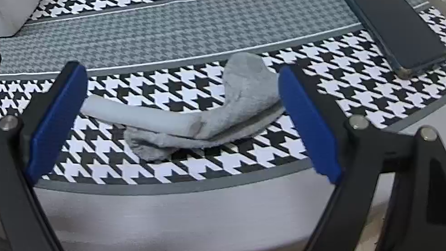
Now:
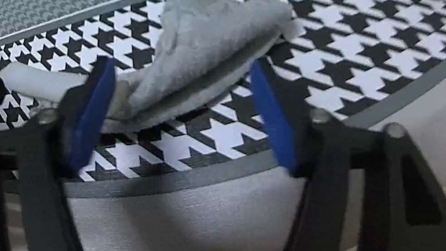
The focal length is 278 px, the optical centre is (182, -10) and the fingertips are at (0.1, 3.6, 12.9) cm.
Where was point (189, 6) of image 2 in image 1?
[245, 72]
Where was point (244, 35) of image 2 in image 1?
[279, 94]
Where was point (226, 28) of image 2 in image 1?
[269, 89]
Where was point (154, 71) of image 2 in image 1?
[227, 110]
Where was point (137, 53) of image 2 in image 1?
[201, 100]
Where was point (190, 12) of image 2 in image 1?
[246, 76]
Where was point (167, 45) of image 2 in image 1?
[235, 96]
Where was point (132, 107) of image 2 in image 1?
[211, 131]
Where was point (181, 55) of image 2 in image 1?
[244, 102]
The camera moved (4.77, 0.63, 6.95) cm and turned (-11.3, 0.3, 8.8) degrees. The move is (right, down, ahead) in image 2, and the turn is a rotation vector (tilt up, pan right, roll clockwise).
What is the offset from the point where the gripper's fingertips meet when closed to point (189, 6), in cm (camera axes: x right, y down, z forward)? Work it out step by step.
Match in image 1: (245, 72)
Lens distortion: too large to triangulate
Estimated depth ≈ 14.2 cm
Right of the camera = (x − centre x) × depth ÷ focal length = (189 − 182) × 14.2 ÷ 278 = 0.4 cm
Down from the camera = (y − centre y) × depth ÷ focal length = (6 − (-10)) × 14.2 ÷ 278 = 0.8 cm
From the fingertips = (right, down, depth) − fingertips = (0.4, 0.8, 14.2) − (0.1, 3.6, 12.9) = (0.3, -2.8, 1.3) cm
Between the fingers? no
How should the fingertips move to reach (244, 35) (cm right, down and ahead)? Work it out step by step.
Match in image 1: (279, 94)
Lens distortion: too large to triangulate
Estimated depth ≈ 12.2 cm
Right of the camera = (x − centre x) × depth ÷ focal length = (244 − 182) × 12.2 ÷ 278 = 2.7 cm
Down from the camera = (y − centre y) × depth ÷ focal length = (35 − (-10)) × 12.2 ÷ 278 = 2.0 cm
From the fingertips = (right, down, depth) − fingertips = (2.7, 2.0, 12.2) − (0.1, 3.6, 12.9) = (2.6, -1.6, -0.7) cm
Between the fingers? maybe
